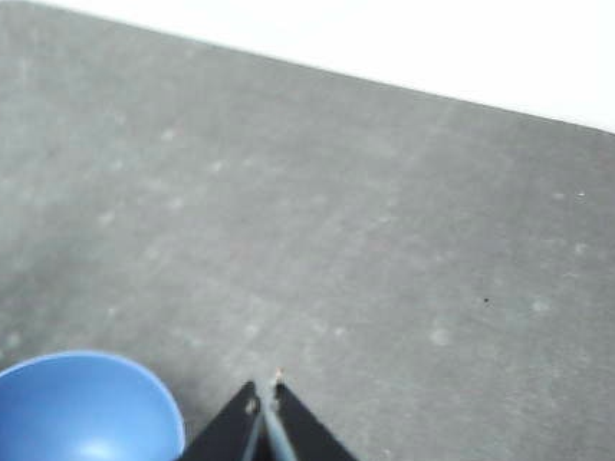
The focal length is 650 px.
What's the distance between the blue bowl at [45, 438] and the point at [331, 148]?
(A) 258mm
(B) 413mm

(B)

Of the blue bowl at [45, 438] and the dark grey table at [440, 246], which sits deeper in the scene?
(A) the blue bowl
(B) the dark grey table

(B)

From the camera, how far is the point at [252, 36]?
(A) 1789mm
(B) 842mm

(B)

Depth of the point at [61, 109] from the viewer?
(A) 193mm
(B) 98mm
(C) 380mm
(D) 747mm

(D)

